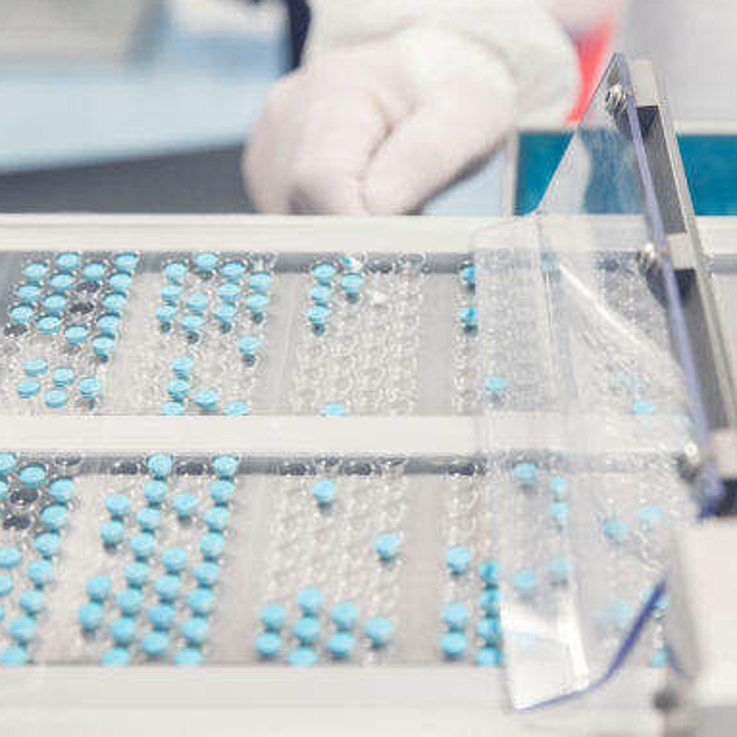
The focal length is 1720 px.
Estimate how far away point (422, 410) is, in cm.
59.8
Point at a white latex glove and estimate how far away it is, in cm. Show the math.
Position in the image: (378, 126)
Edges: (245, 174), (510, 76)
Span in the image = sqrt((510 - 245)^2 + (174 - 76)^2) = 283 px
True span ≈ 13.2 cm
Depth = focal length * true span / span in the image = 1720 * 13.2 / 283 = 80.2 cm
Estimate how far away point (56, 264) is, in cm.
64.4
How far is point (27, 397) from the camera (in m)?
0.60
